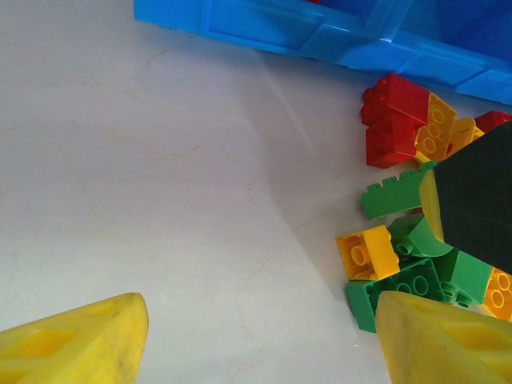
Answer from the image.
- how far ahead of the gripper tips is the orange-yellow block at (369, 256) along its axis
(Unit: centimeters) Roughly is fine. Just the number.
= 10
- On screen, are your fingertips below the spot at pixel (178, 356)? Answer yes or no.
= no
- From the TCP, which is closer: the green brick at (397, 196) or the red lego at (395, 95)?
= green brick
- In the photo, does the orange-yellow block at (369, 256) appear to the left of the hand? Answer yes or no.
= no
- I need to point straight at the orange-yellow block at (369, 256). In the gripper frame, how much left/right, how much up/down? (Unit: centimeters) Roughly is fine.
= right: 7, down: 5
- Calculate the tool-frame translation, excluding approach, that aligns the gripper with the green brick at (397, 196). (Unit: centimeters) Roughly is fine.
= right: 9, down: 2
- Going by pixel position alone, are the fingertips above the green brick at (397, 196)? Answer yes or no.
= no
